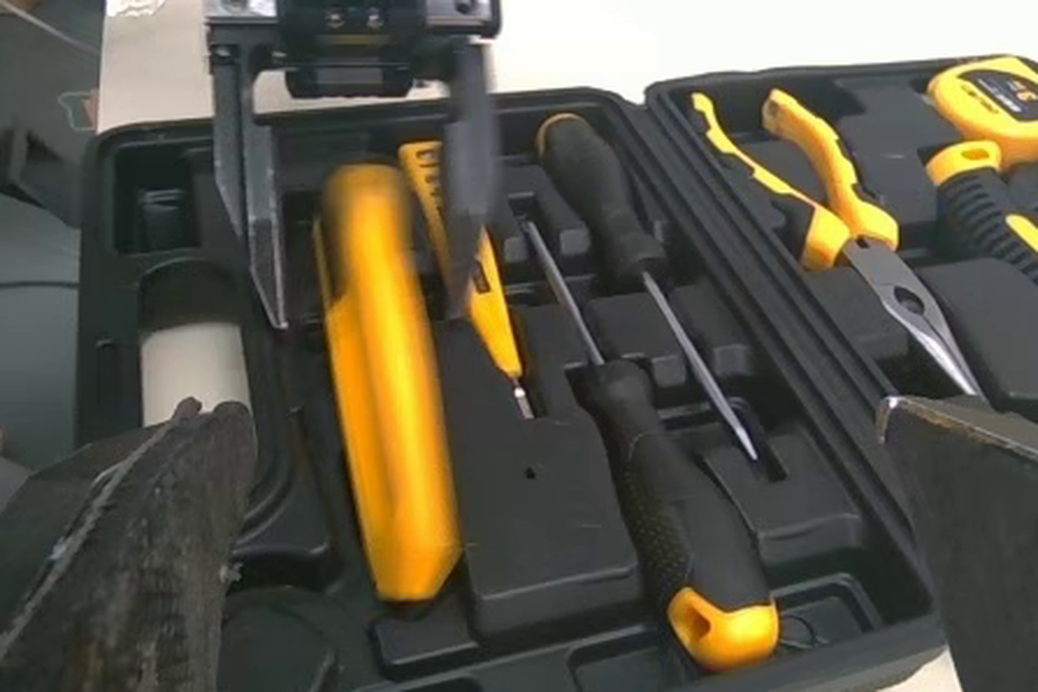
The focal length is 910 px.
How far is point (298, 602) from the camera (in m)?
0.196
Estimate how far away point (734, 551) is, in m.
0.198
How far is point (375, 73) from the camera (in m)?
0.235
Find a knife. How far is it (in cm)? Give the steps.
Position in the image: (381, 400)
Endpoints: (334, 392), (437, 375)
Apparent size = √((437 - 334)² + (392 - 375)²) = 104 px
True size ≈ 2.6 cm
Depth = focal length · true size / apparent size = 910 · 2.6 / 104 = 22.8 cm
